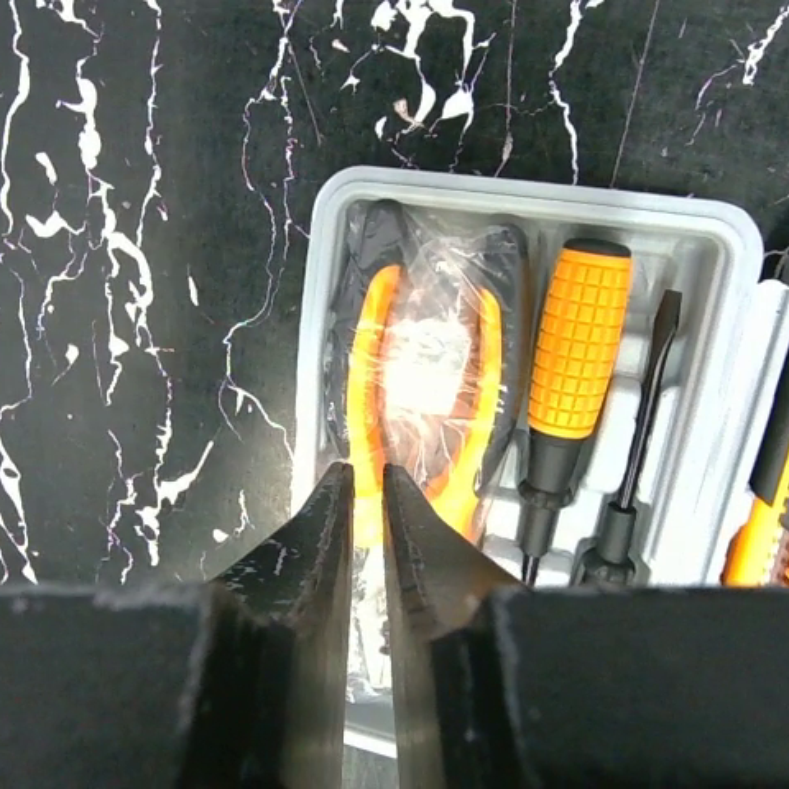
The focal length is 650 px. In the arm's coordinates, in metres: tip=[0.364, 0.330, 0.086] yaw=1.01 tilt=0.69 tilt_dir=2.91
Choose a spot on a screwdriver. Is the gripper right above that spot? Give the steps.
Screwdriver: pixel (584, 313)
Where the gripper would land: (416, 428)
Error right in the image ≈ 0.048 m
Error up in the image ≈ 0.036 m
Image right, in the arm's axes = (cos(yaw), sin(yaw)) = (cos(1.01), sin(1.01)) = (0.532, 0.847)
Image up, in the arm's axes = (-sin(yaw), cos(yaw)) = (-0.847, 0.532)
Move = error right × image right + error up × image up = 0.048 × (0.532, 0.847) + 0.036 × (-0.847, 0.532) = (-0.005, 0.060) m
Target = tip + move = (0.364, 0.330) + (-0.005, 0.060) = (0.359, 0.390) m
Distance to move = √((-0.005)² + 0.060²) = 0.060 m
Lined up (within 0.02 m)? 0.060 ≥ 0.02, so no
